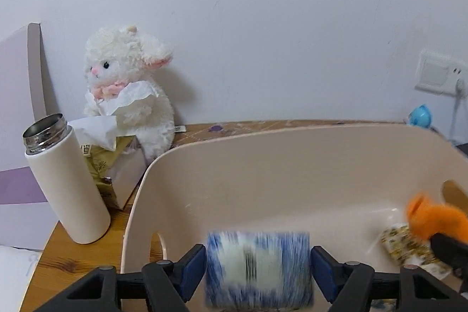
Not the length, the width: how wide is the blurred blue-white pack?
2.2 inches

How far does the blurred blue-white pack lie from the point of view of this shot?
5.1 inches

If you stretched a string from the blurred blue-white pack at (257, 268) straight to the beige bin at (244, 140), how long would it be?
5.1 inches

